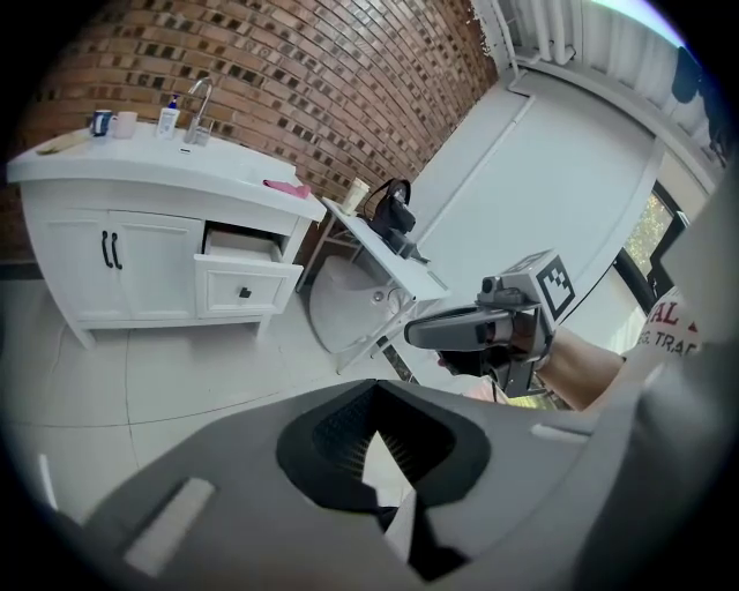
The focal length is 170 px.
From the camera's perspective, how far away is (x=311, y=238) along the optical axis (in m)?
1.277

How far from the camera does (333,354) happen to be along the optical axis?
1.128 meters

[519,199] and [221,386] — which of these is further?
[519,199]

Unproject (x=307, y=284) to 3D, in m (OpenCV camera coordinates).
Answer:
(-0.569, -0.072, 1.482)

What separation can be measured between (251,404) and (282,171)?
3.871ft

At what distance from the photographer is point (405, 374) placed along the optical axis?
134.0cm

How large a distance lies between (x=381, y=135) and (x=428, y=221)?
2.518ft

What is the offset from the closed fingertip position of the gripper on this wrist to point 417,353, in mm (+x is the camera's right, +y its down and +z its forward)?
(352, 434, 1207)

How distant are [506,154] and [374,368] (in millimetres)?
2092

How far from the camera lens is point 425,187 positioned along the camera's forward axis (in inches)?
54.46

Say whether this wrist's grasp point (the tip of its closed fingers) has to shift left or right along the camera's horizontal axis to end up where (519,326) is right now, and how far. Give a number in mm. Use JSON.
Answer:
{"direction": "right", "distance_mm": 139}

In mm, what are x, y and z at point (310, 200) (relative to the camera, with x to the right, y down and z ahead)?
(-232, -347, 587)

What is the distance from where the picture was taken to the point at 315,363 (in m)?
1.005

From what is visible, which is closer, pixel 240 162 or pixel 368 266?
pixel 240 162

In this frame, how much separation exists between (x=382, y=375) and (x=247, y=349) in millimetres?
938

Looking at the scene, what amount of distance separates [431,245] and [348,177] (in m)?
0.830

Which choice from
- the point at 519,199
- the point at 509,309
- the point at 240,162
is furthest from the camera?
the point at 519,199

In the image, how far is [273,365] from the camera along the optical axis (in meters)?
0.822

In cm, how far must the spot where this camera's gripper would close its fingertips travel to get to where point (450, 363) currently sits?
13.0

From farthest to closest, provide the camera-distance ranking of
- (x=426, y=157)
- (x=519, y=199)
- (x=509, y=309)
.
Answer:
(x=426, y=157) > (x=519, y=199) > (x=509, y=309)

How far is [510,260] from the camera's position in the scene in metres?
1.040

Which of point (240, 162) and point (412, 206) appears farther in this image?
point (412, 206)

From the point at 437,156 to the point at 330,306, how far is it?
1651 millimetres

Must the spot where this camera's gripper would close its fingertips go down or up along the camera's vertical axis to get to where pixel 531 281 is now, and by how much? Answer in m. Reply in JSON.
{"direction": "up", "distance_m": 0.065}

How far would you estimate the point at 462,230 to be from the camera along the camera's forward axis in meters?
1.224

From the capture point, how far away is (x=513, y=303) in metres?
0.150

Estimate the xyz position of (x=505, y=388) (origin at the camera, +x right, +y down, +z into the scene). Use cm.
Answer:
(14.9, 10.7, 15.2)
